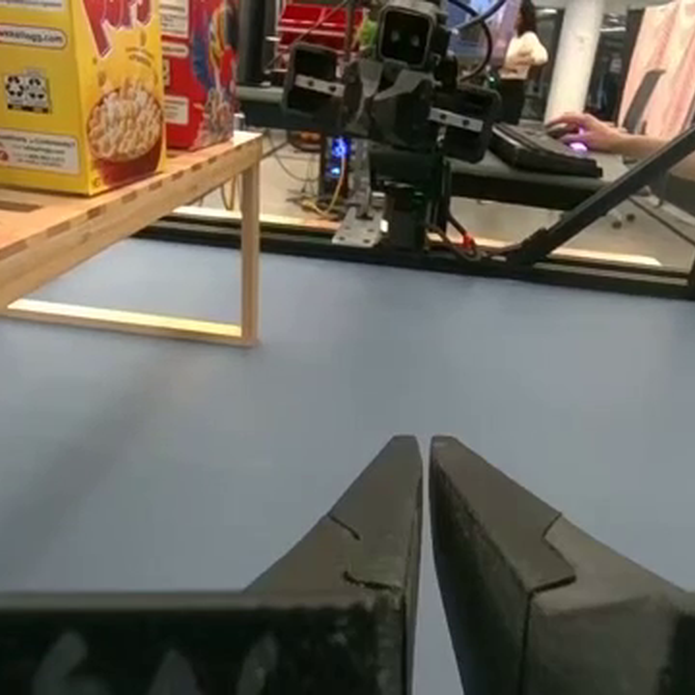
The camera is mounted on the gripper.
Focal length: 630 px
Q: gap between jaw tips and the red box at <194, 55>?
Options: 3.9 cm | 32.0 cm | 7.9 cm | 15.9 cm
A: 32.0 cm
